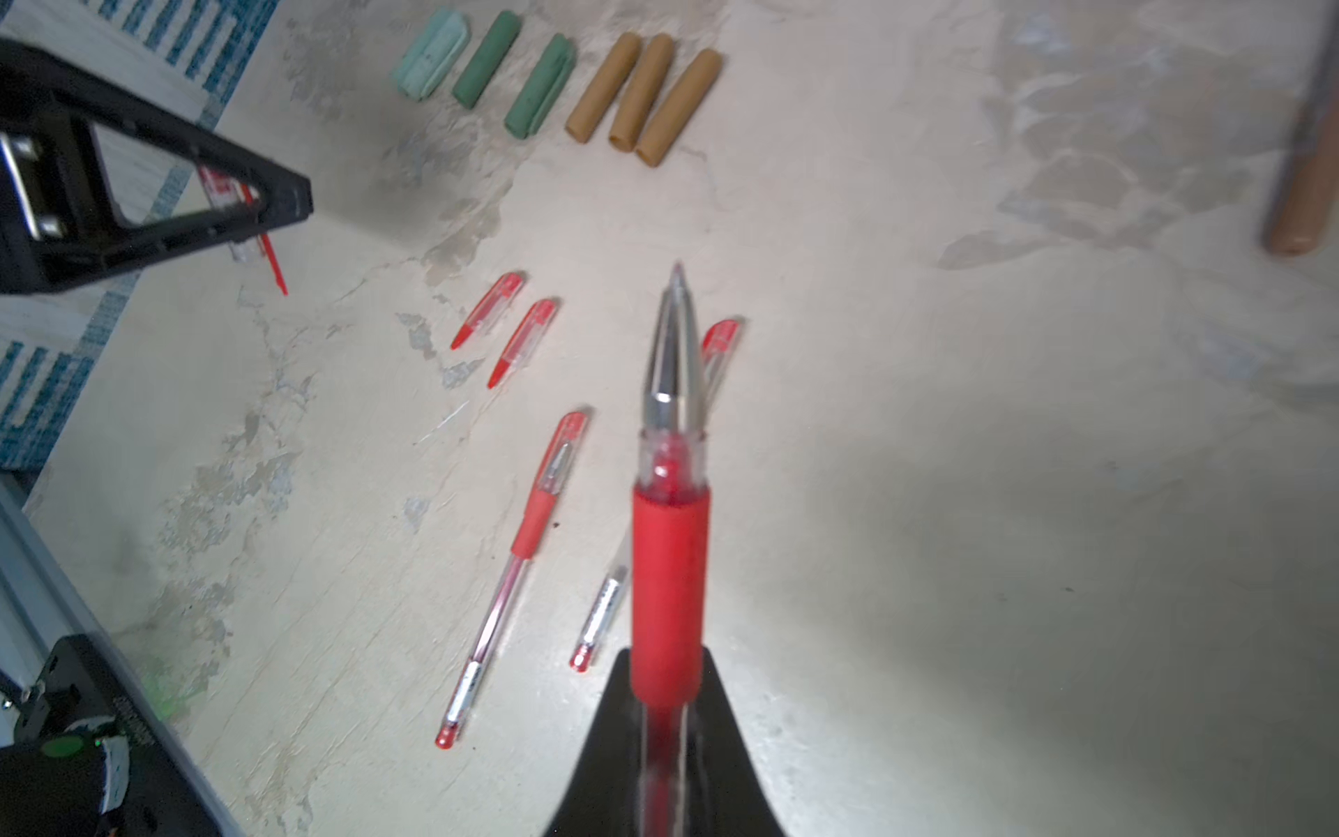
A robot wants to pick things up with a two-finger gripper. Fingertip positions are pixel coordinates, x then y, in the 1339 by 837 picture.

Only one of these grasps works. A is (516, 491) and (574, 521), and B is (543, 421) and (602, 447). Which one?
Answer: A

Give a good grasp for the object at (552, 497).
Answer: [[493, 558], [544, 593]]

